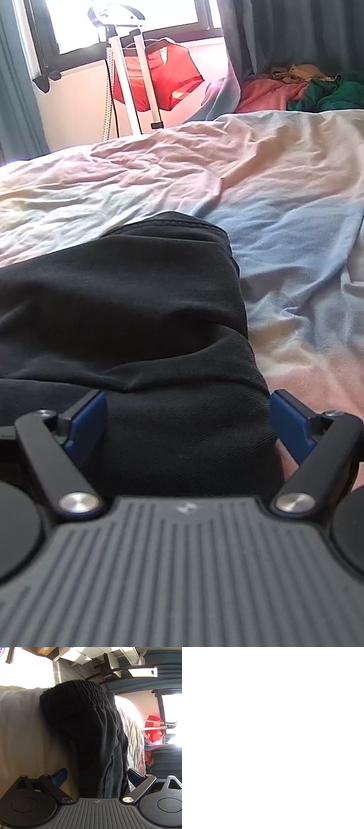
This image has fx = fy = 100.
Q1. How far into the scene is the gathered elastic waistband at [81, 693], counting from the camera? Round it.
A1. Approximately 13cm.

Q2. How far does the camera sit from pixel [17, 727]? Round it.
A2. Approximately 12cm.

Q3. So how far away from us is pixel [129, 709] in this picture? Round it.
A3. Approximately 56cm.

Q4. How far does pixel [19, 687] lie from the point of view of this shot? Round it.
A4. Approximately 63cm.

Q5. distance camera pixel [172, 739]
Round it.
A5. Approximately 161cm.

Q6. please estimate depth for pixel [143, 693]
Round it.
A6. Approximately 158cm.

